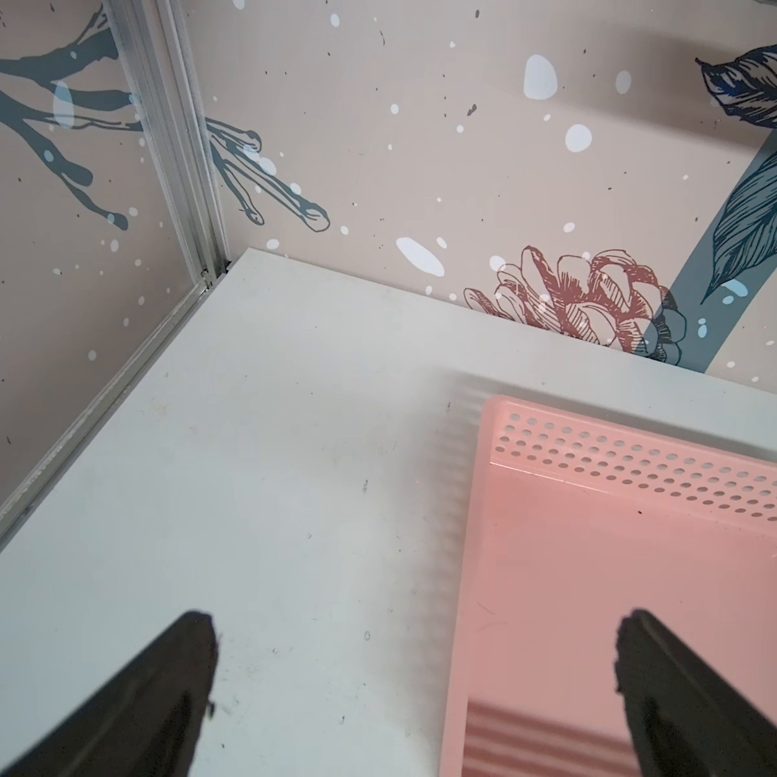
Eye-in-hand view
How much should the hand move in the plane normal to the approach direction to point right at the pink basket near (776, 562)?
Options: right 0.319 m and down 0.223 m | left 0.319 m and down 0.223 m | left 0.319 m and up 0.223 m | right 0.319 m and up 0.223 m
right 0.319 m and down 0.223 m
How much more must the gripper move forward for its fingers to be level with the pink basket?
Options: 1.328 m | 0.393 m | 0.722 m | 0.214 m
0.214 m
